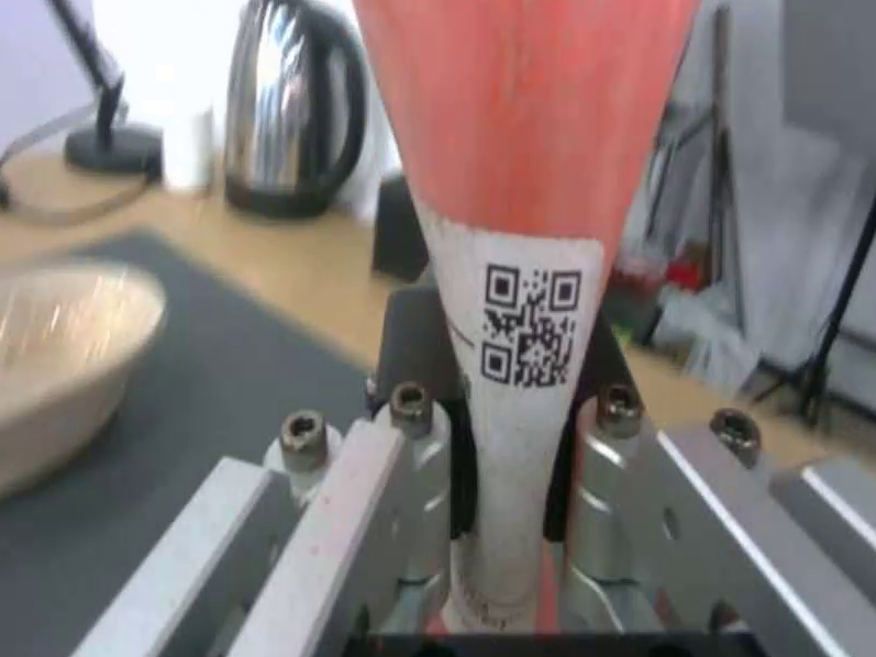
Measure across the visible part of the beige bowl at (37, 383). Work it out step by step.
Real span ≈ 13.8 cm
Edge pixels: (37, 270), (37, 478)
Span in the image = 478 - 270 = 208 px
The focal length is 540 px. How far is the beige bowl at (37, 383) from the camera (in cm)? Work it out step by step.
Depth = focal length * real span / span in the image = 540 * 13.8 / 208 = 35.8 cm
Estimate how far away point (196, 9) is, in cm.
95.6
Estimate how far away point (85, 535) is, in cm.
31.8
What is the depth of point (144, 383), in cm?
42.5
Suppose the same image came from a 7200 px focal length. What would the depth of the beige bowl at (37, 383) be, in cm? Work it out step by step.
Depth = focal length * real span / span in the image = 7200 * 13.8 / 208 = 477.7 cm
